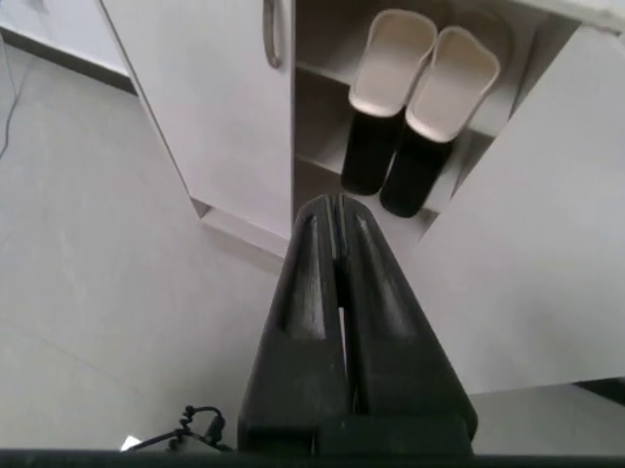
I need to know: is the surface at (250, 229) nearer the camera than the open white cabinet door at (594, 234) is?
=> Nope.
